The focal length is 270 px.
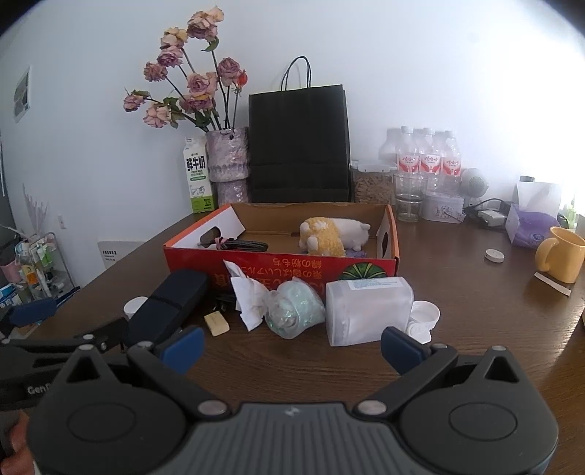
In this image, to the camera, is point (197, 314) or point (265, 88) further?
point (265, 88)

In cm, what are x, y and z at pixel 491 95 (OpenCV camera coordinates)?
(55.4, -47.4, 49.5)

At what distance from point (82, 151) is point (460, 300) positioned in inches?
59.61

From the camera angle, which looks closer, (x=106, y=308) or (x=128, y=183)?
(x=106, y=308)

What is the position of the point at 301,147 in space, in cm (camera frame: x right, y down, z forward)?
(1.9, -29.2, 63.4)

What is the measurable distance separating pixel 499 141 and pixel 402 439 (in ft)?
2.81

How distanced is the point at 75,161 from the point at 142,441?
5.022 ft

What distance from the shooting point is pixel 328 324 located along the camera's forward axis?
0.28 metres

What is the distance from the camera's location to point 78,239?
1212mm

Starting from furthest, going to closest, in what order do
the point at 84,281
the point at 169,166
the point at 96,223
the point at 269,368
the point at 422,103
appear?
the point at 84,281
the point at 96,223
the point at 169,166
the point at 422,103
the point at 269,368

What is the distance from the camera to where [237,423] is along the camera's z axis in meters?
0.05

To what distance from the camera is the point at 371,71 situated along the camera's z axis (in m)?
0.58

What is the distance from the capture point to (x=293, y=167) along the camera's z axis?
2.174 ft

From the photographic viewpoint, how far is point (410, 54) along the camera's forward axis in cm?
51.9

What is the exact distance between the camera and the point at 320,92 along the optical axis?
1.829ft

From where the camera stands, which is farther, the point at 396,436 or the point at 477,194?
the point at 477,194

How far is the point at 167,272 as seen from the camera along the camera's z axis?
46.4 centimetres

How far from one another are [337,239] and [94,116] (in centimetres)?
121.5

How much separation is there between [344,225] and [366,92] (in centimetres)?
44.8

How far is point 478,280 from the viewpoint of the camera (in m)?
0.36

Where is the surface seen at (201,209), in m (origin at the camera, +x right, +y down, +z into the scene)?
(-0.286, -0.170, 0.801)

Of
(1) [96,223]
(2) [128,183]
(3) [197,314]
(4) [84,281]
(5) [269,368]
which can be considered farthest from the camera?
(4) [84,281]

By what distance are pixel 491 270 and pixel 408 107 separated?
1.596ft
